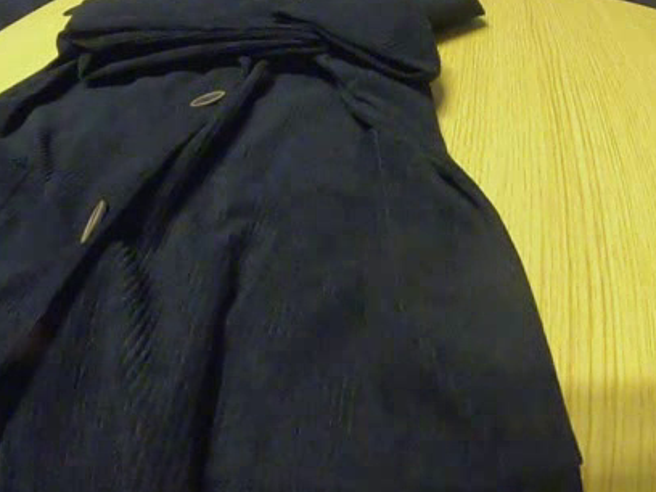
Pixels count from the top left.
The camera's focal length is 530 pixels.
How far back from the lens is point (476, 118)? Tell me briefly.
The z-distance from the camera to point (476, 118) is 272 mm.
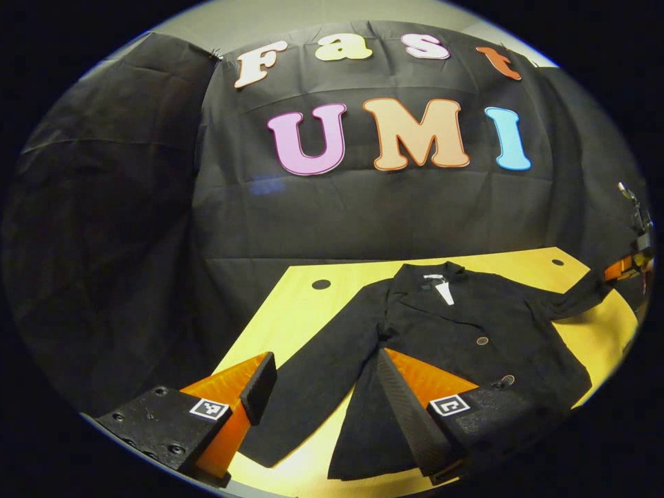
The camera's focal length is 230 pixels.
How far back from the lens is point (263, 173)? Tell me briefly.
The z-distance from the camera to point (263, 173) is 740 mm.
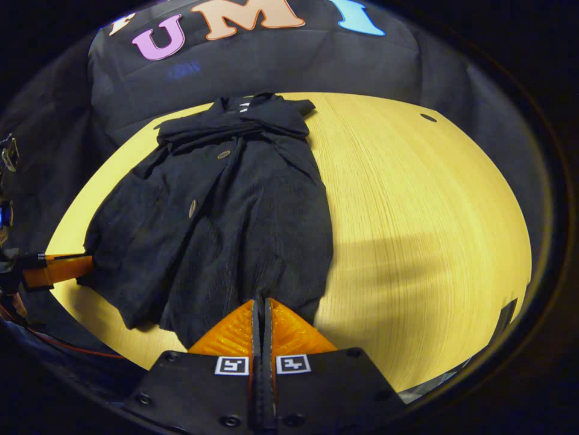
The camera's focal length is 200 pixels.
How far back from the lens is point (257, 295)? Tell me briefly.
The z-distance from the camera to point (257, 295) is 139 mm.
